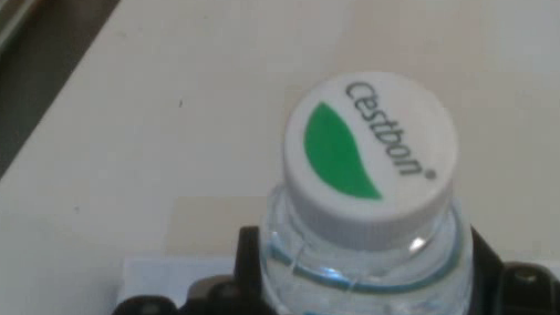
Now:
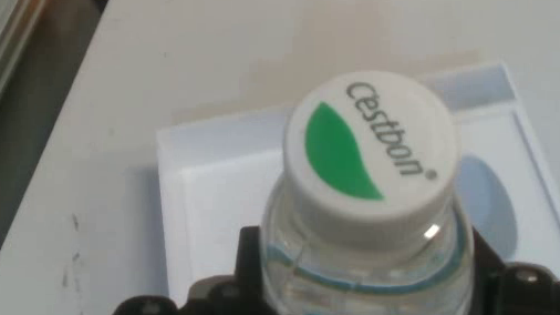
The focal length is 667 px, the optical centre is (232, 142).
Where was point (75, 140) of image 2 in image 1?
[21, 206]
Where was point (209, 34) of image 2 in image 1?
[248, 81]
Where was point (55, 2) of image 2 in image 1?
out of view
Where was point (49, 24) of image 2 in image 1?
[60, 4]
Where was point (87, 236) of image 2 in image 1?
out of view
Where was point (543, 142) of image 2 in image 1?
out of view
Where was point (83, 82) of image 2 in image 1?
[54, 117]
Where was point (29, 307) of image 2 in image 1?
out of view
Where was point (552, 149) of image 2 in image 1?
out of view
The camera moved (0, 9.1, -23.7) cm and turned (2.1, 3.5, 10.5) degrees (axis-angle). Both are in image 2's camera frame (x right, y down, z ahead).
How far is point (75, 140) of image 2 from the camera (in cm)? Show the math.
In image 1: (21, 206)
Lens distortion: small
Corrected for the turn = (21, 206) rotated by (-2.1, -3.5, -10.5) degrees = (-8, 274)
Shift in y = 274 - 140 = 134 px
Pixels from centre = 274 - 142 = 132 px
Depth = (focal length * move down - pixels from centre * move ahead) / shift = (667 * 9.1 - 132 * (-23.7)) / 134 = (6069.7 - (-3128.4)) / 134 = 9198.1 / 134 = 68.6 cm
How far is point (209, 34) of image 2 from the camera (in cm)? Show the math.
In image 1: (248, 81)
Lens distortion: small
Corrected for the turn = (248, 81) rotated by (-2.1, -3.5, -10.5) degrees = (198, 107)
Shift in y = 107 - 34 = 73 px
Pixels from centre = 107 - 142 = -35 px
Depth = (focal length * move down - pixels from centre * move ahead) / shift = (667 * 9.1 - (-35) * (-23.7)) / 73 = (6069.7 - 829.5) / 73 = 5240.2 / 73 = 71.8 cm
